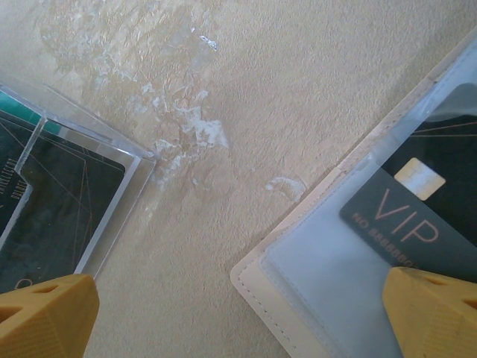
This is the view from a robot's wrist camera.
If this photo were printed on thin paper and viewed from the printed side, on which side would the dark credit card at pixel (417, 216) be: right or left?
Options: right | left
right

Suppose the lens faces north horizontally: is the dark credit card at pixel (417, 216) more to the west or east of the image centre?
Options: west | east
east

